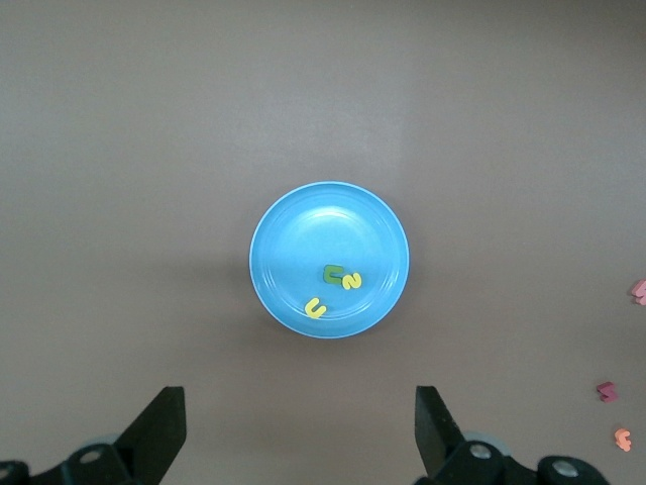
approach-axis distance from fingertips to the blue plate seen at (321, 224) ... 34 centimeters
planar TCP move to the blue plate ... 0 centimeters right and 6 centimeters up
